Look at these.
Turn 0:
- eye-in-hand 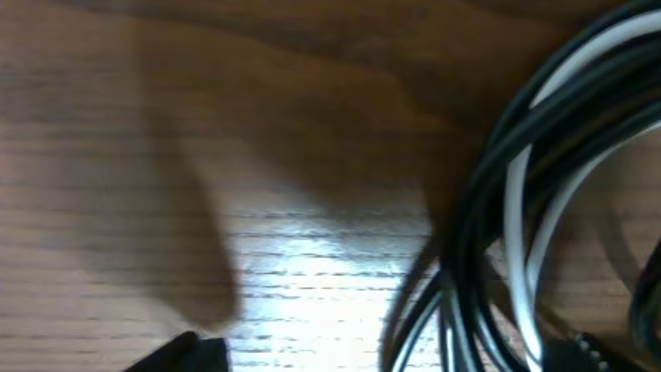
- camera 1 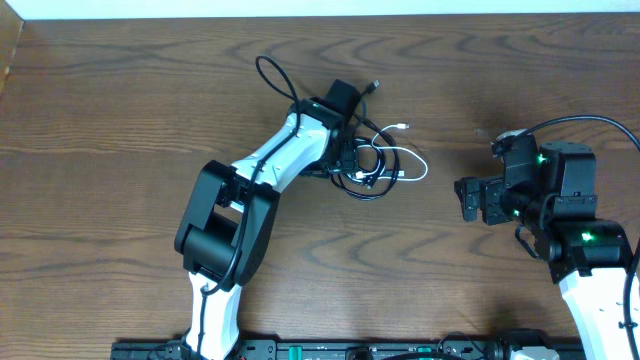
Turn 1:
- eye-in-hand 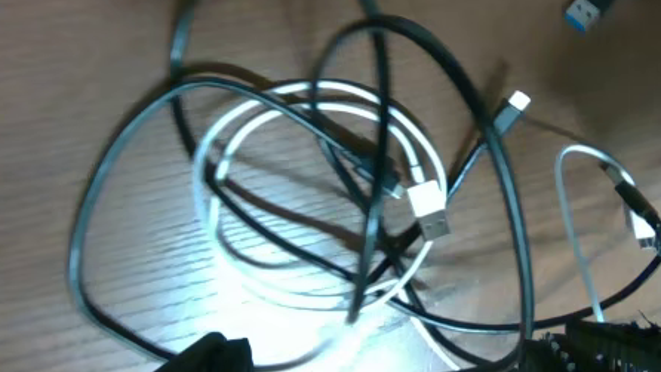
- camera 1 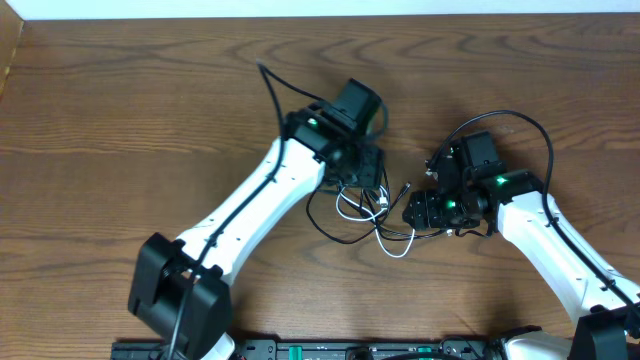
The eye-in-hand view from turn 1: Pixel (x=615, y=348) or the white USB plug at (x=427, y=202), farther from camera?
The white USB plug at (x=427, y=202)
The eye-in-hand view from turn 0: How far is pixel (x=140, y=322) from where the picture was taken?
105 mm
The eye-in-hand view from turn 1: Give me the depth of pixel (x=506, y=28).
226 mm
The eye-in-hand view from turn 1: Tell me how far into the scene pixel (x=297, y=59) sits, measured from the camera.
214 mm
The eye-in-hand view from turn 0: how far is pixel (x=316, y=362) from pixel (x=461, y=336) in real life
33 mm
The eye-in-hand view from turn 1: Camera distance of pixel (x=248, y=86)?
210 mm
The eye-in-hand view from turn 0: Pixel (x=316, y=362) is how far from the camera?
107 mm
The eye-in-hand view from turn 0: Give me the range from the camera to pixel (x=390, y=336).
105 mm
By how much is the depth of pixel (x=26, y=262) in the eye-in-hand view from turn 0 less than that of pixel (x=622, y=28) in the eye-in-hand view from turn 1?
136 mm
